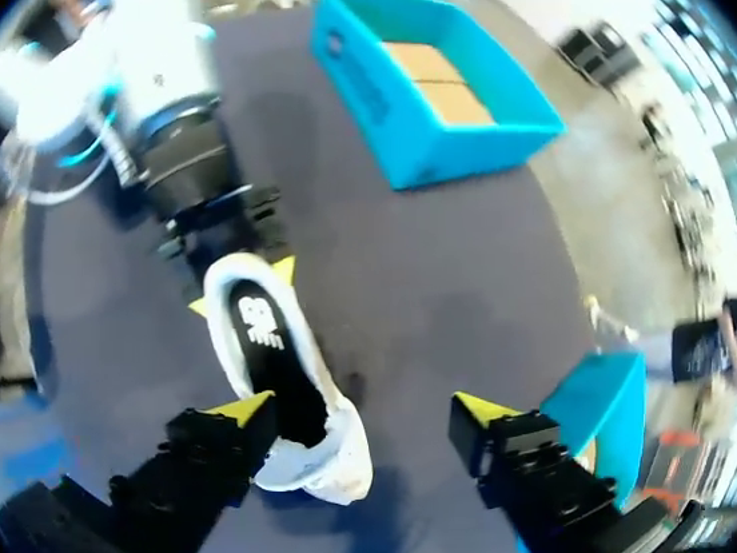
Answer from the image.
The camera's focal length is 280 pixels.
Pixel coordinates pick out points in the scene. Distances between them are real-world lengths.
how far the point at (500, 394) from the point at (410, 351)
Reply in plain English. ~17.0 centimetres
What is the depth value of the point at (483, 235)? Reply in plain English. Somewhere near 40.7 centimetres.
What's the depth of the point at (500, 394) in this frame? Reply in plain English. Around 36.4 centimetres.
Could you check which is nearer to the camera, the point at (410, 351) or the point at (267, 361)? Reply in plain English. That's the point at (267, 361).
